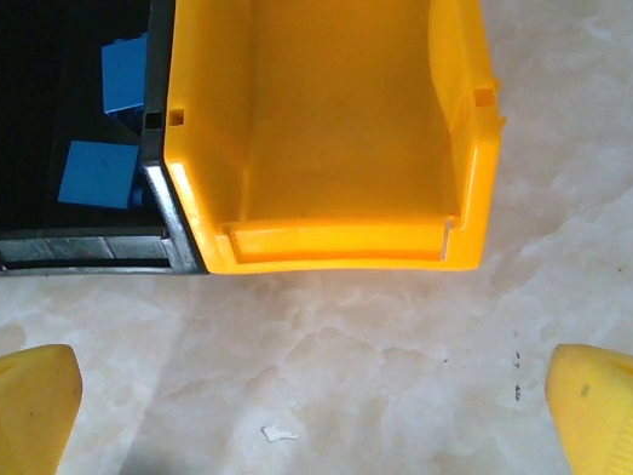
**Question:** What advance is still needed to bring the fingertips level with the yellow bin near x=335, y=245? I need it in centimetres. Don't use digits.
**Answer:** ten centimetres

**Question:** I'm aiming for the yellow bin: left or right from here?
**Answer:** right

